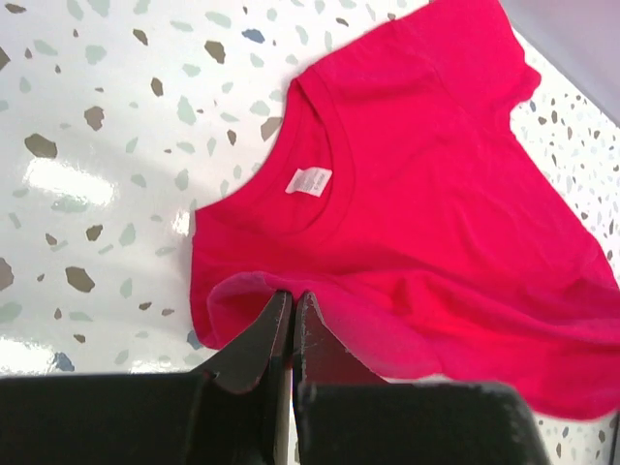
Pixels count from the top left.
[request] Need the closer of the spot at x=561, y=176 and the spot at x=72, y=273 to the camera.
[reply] Of the spot at x=72, y=273 and the spot at x=561, y=176, the one nearer the lens is the spot at x=72, y=273.
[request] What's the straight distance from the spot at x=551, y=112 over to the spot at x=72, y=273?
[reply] A string stretched from the spot at x=551, y=112 to the spot at x=72, y=273 would measure 59.6 cm.
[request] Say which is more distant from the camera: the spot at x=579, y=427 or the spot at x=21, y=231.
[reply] In terms of distance to the camera, between the spot at x=579, y=427 and the spot at x=21, y=231 the larger belongs to the spot at x=579, y=427.
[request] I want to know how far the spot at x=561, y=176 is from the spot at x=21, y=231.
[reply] The straight-line distance between the spot at x=561, y=176 and the spot at x=21, y=231 is 61.2 cm.
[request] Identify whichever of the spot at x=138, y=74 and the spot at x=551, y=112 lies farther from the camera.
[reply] Of the spot at x=138, y=74 and the spot at x=551, y=112, the more distant from the viewpoint is the spot at x=551, y=112.
